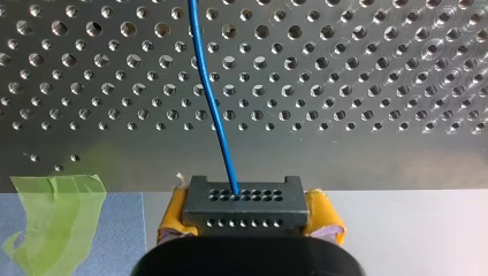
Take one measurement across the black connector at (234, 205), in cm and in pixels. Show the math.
Actual size ≈ 4.1 cm
Opposite edges: (184, 205), (306, 205)
Apparent size = 306 - 184 = 122 px
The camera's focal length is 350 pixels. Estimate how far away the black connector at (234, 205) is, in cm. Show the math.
Distance = focal length · actual size / apparent size = 350 · 4.1 / 122 = 11.8 cm
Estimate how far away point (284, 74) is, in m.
0.23
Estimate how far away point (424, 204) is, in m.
0.65
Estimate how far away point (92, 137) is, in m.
0.26
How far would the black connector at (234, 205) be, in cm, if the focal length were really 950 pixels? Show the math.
Distance = focal length · actual size / apparent size = 950 · 4.1 / 122 = 31.9 cm
